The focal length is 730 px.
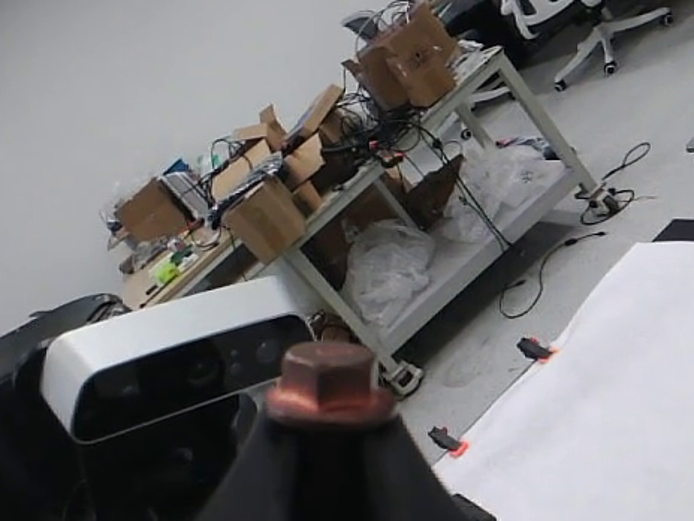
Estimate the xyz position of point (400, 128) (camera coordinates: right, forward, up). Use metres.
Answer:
(0.180, 2.496, 0.451)

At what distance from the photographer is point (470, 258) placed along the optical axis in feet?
8.20

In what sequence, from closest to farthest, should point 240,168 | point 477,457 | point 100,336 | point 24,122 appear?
point 100,336 → point 477,457 → point 240,168 → point 24,122

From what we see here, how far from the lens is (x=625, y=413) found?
0.57 meters

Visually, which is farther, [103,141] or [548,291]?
[103,141]

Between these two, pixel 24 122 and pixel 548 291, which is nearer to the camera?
pixel 548 291

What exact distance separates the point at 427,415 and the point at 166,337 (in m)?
2.21

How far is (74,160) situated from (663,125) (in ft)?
9.08

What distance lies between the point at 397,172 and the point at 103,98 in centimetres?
180.7

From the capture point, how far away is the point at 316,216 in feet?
7.76

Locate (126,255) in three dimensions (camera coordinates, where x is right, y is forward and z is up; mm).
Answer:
(-1180, 3874, 28)

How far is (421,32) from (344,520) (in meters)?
2.57

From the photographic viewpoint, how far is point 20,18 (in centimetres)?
364.7

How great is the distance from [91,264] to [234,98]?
1.18m

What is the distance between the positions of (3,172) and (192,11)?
1.30 metres

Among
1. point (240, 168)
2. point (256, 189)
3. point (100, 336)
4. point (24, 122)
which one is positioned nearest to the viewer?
point (100, 336)

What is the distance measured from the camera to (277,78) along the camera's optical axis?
4074mm

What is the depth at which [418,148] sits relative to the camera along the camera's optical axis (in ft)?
9.82

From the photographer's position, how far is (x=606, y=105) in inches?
127.92

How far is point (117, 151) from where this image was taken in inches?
151.03

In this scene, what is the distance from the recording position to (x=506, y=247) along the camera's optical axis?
2.54 m

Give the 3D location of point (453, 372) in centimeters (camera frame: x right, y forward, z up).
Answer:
(34.6, 238.2, -36.1)
